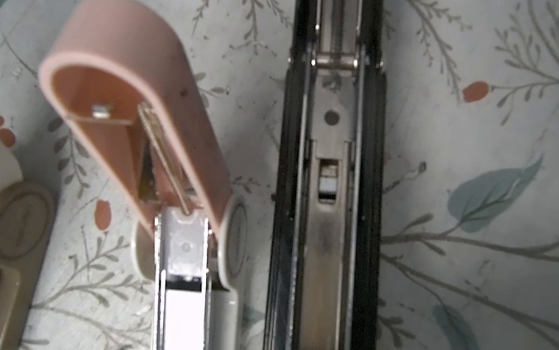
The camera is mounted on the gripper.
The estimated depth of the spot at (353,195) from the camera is 10.3 cm.
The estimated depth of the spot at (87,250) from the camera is 14.5 cm.
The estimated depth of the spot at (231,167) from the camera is 13.9 cm.
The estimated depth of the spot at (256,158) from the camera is 13.8 cm.
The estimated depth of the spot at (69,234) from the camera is 14.7 cm.
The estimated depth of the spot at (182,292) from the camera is 12.0 cm.
